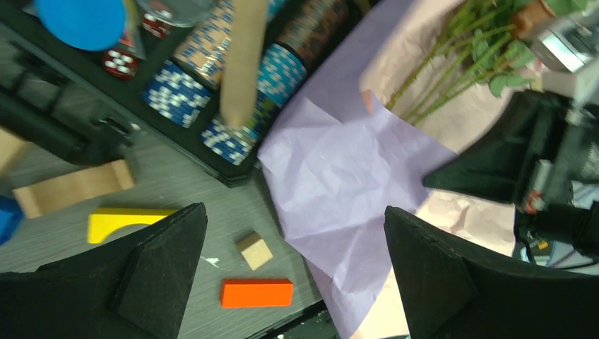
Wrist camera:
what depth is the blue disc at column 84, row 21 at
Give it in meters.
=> 0.202 m.
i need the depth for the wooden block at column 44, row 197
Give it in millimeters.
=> 235 mm.
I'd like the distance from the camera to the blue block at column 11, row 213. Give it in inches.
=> 8.6 in.
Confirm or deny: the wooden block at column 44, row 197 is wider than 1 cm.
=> Yes.
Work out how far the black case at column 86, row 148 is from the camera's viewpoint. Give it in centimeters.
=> 24.0 cm.
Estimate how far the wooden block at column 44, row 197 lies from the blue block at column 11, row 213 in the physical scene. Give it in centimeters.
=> 2.2 cm.
